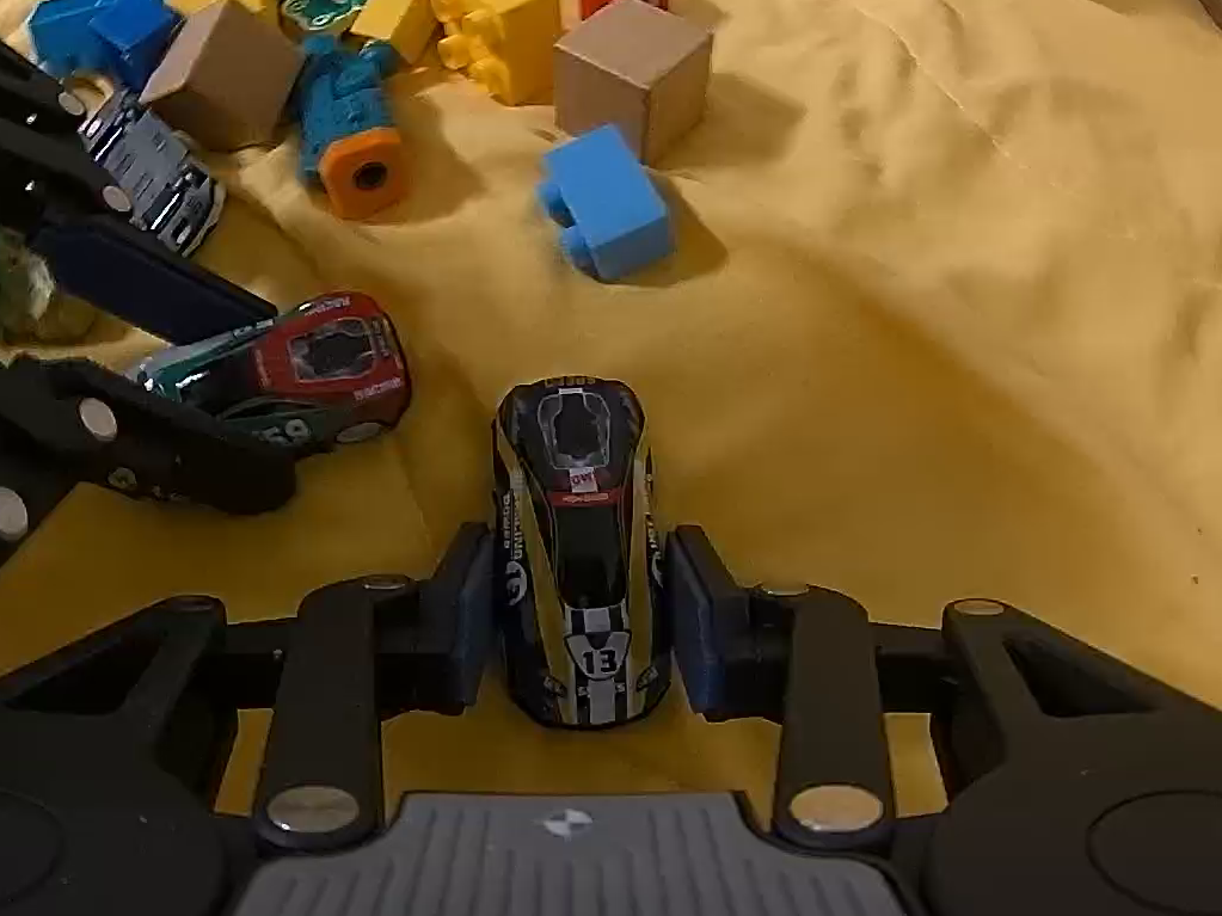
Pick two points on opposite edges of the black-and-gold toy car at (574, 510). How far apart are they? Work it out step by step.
Real size ≈ 5.6 cm
Endpoints: (565, 376), (590, 730)
Size in pixels = sqrt((590 - 565)^2 + (730 - 376)^2) = 355 px
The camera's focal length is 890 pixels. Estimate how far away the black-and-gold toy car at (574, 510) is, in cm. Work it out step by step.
Depth = focal length * real size / size in pixels = 890 * 5.6 / 355 = 14.0 cm
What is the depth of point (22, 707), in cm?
6.3
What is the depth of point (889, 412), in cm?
17.4
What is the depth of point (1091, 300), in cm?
18.9
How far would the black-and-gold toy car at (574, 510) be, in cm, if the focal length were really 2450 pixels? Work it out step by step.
Depth = focal length * real size / size in pixels = 2450 * 5.6 / 355 = 38.6 cm
